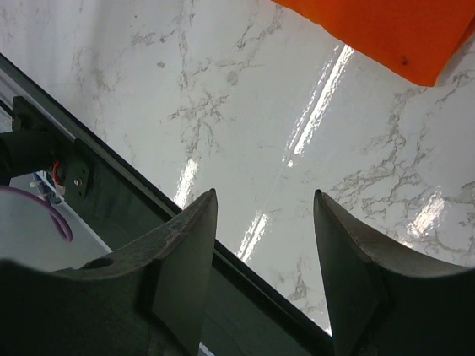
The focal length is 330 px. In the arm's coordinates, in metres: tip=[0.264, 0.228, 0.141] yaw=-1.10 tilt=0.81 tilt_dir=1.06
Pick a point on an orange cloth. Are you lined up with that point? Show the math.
Orange cloth: pixel (406, 8)
Going straight down, the gripper lands at: (349, 148)
Gap right in the image ≈ 0.038 m
Gap up in the image ≈ 0.095 m
Image right, in the arm's axes = (cos(yaw), sin(yaw)) = (cos(-1.10), sin(-1.10)) = (0.454, -0.891)
Image up, in the arm's axes = (-sin(yaw), cos(yaw)) = (0.891, 0.454)
Move = gap right × image right + gap up × image up = 0.038 × (0.454, -0.891) + 0.095 × (0.891, 0.454) = (0.102, 0.009) m
Goal = tip + move = (0.264, 0.228) + (0.102, 0.009) = (0.366, 0.237) m
Length of the move = √(0.102² + 0.009²) = 0.102 m
Lined up (within 0.02 m)? 0.102 ≥ 0.02, so no
